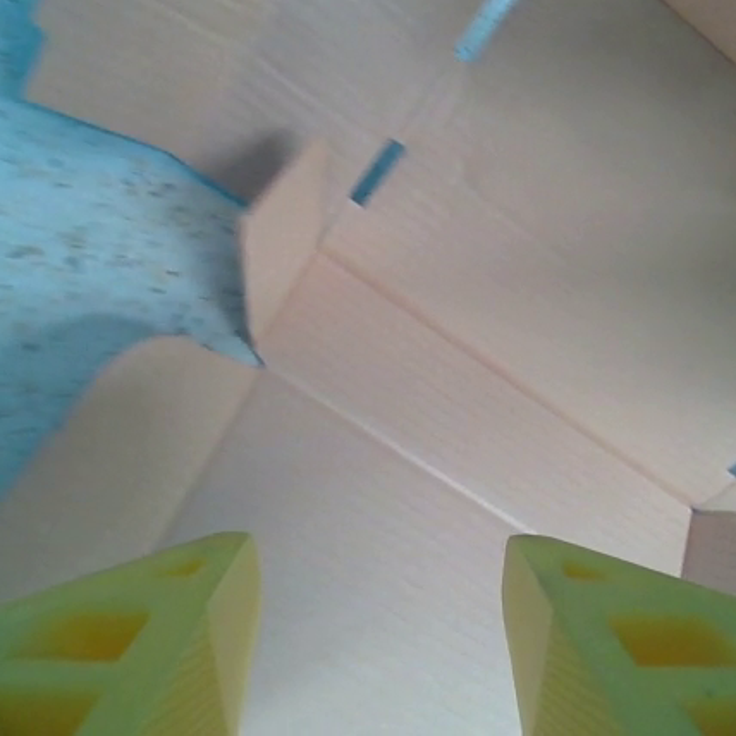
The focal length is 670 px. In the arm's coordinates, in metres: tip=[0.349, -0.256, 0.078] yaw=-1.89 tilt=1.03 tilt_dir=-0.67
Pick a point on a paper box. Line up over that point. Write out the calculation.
Paper box: at (614, 288)
Going straight down, the gripper lands at: (231, 599)
Error right in the picture ≈ 0.087 m
Error up in the picture ≈ 0.081 m
Picture right, in the arm's axes = (cos(yaw), sin(yaw)) = (cos(-1.89), sin(-1.89)) = (-0.314, -0.949)
Picture up, in the arm's axes = (-sin(yaw), cos(yaw)) = (0.949, -0.314)
Move = error right × picture right + error up × picture up = 0.087 × (-0.314, -0.949) + 0.081 × (0.949, -0.314) = (0.050, -0.108) m
Goal = tip + move = (0.349, -0.256) + (0.050, -0.108) = (0.399, -0.364) m
Length of the move = √(0.050² + (-0.108)²) = 0.119 m
Lined up already (within 0.02 m)? 0.119 ≥ 0.02, so no
